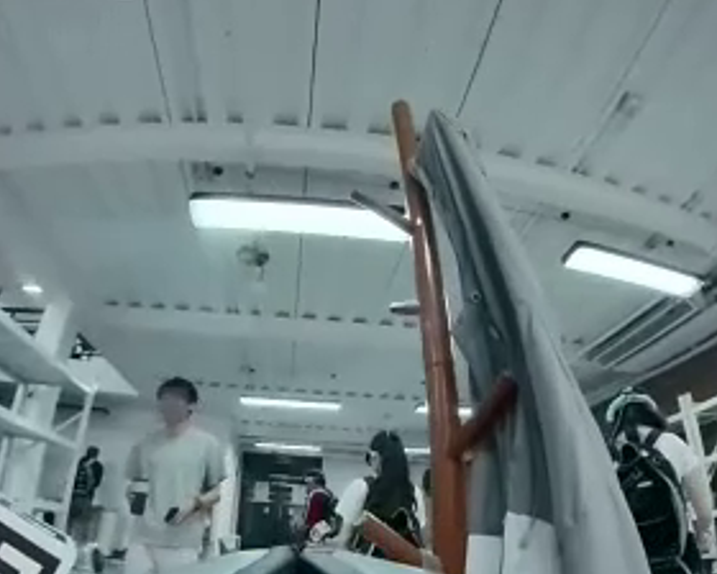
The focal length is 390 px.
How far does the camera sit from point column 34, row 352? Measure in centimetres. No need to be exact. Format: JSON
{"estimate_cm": 173}
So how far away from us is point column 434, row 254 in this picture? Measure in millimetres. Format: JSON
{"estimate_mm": 461}
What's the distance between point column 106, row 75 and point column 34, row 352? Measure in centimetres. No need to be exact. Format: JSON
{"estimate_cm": 155}
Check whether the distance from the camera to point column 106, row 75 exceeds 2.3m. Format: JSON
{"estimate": false}
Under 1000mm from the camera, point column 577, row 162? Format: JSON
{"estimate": false}
